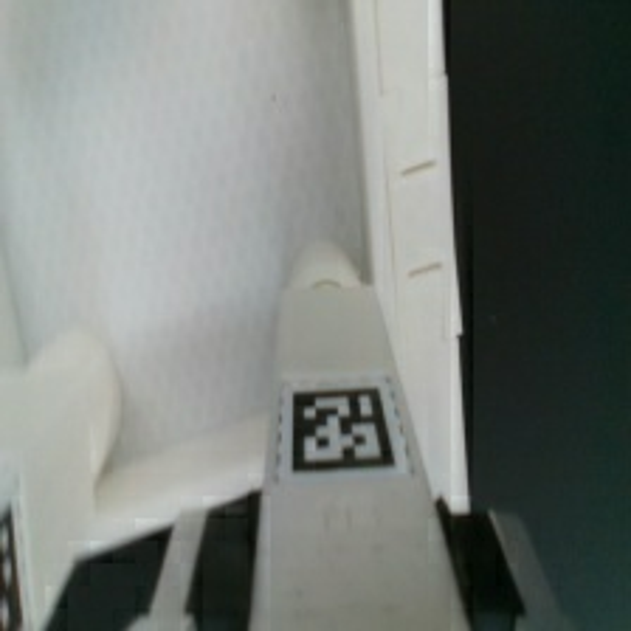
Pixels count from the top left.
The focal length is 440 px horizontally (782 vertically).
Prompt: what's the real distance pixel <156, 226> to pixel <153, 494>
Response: 5.8 cm

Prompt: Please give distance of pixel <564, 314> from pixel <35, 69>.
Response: 21.5 cm

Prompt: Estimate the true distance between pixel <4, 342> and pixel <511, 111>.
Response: 20.5 cm

